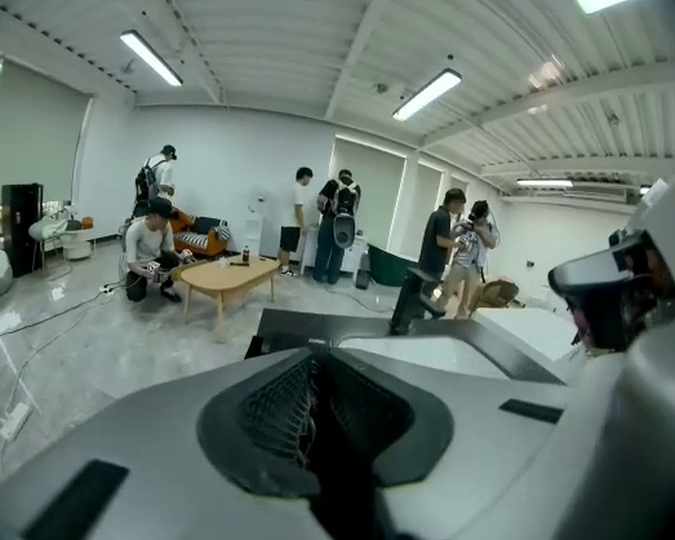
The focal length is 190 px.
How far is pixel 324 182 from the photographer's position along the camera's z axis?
132.61 inches

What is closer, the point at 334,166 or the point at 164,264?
the point at 164,264

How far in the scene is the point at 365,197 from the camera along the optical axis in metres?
3.754

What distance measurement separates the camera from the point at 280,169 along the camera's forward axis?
3.105 m

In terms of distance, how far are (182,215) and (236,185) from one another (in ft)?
3.574

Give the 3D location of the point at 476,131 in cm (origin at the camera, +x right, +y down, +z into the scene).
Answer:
(238.9, -226.3, 243.4)

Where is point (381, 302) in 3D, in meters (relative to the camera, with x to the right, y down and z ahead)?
(0.647, 0.488, 2.842)

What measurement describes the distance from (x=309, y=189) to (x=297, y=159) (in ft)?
1.925

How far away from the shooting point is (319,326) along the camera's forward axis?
0.514 metres

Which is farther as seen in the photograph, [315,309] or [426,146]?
[426,146]

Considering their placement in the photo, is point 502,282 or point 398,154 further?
point 398,154

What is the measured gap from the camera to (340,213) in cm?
264.7

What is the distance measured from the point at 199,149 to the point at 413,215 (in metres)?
4.532

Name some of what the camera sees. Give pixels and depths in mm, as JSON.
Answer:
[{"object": "bag", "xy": [498, 295], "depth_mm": 2679}]

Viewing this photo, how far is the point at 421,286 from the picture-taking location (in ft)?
1.736

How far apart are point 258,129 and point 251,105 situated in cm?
45.6

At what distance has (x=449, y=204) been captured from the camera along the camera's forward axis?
189.6 cm

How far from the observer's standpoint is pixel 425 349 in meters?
0.511
